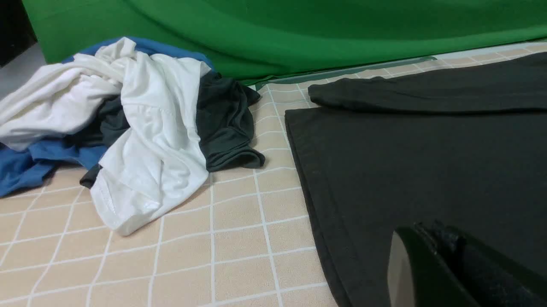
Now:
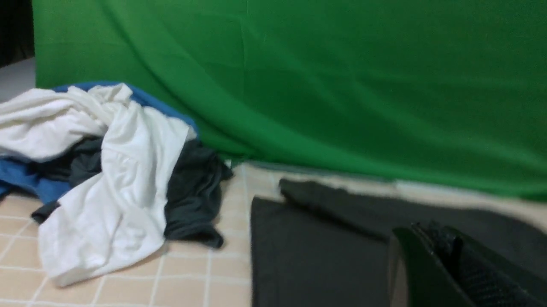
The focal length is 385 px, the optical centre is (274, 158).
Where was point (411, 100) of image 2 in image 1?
out of view
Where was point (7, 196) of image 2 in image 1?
[56, 171]
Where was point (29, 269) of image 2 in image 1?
[94, 228]
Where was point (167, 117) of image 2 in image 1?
[177, 58]
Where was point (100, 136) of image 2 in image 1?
[117, 94]
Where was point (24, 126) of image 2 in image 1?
[45, 104]
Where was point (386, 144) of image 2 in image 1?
[413, 17]
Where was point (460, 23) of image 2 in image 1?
out of view
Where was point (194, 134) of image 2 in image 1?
[208, 69]
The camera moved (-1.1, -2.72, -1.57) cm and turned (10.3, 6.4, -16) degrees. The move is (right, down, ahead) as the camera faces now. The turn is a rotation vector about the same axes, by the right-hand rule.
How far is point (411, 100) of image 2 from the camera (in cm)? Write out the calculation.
In image 1: out of view, so can't triangulate
Depth ≈ 67.8 cm
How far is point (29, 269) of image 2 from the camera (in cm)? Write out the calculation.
In image 1: (94, 228)
Lens distortion: small
Corrected for the turn = (94, 228) rotated by (-10.3, -6.4, 16) degrees = (6, 243)
Parallax in y = 243 − 269 = -26 px
Pixels from centre = 243 − 158 = 85 px
Depth = (focal length × move down − pixels from centre × move ahead) ÷ parallax = (385 × (-2.72) − 85 × (-1.57)) ÷ (-26) = (-1047.2 − (-133.45)) ÷ (-26) = -913.75 ÷ (-26) = 35.1 cm
